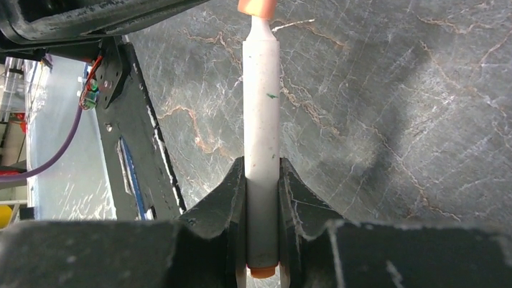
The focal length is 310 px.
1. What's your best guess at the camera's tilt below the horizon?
44°
